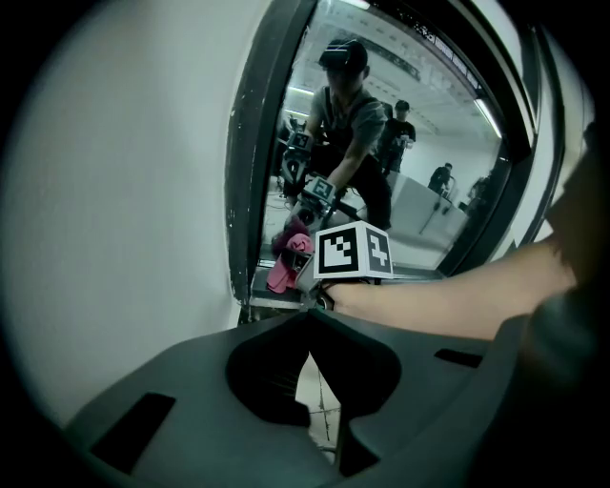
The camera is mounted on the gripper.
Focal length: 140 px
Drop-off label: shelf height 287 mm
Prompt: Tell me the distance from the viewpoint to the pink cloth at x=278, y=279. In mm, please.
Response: ~292 millimetres.

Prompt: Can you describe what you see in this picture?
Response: A dark gripper is in the foreground as an arm reaches past a marker cube toward a pink item by a dark-framed mirror, which reflects a person in a cap and other people in a bright room.

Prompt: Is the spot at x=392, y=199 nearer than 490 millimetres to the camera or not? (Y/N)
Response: N.

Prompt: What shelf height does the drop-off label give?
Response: 287 mm

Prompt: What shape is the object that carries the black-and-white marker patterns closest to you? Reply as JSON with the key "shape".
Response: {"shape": "cube"}

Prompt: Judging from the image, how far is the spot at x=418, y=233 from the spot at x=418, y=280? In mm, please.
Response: ~1062 millimetres.

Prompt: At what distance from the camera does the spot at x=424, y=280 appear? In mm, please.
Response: ~522 millimetres.

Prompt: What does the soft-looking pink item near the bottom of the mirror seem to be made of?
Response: Some kind of fabric

